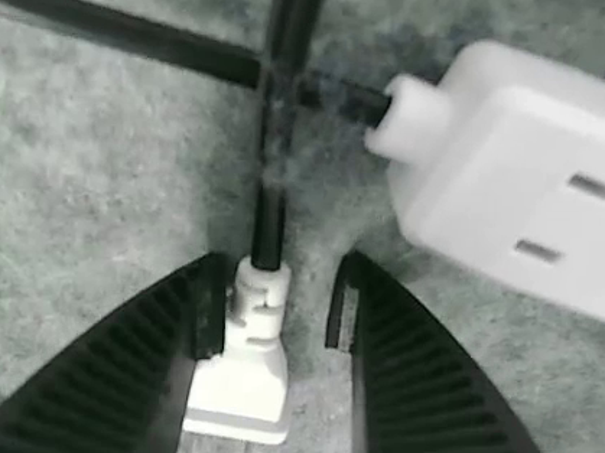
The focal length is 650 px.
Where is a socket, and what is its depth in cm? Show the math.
Pixel: (566, 217)
Edge pixels: (513, 289), (600, 80)
Size in the image = √((600 − 513)² + (289 − 80)²) = 226 px
Real size ≈ 3.3 cm
Distance from the camera = focal length × real size ÷ size in the image = 650 × 3.3 ÷ 226 = 9.5 cm
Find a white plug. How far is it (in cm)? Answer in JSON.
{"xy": [241, 383], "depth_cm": 13.1}
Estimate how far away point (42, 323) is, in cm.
13.9
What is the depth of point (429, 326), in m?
0.105
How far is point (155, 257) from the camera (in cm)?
12.7
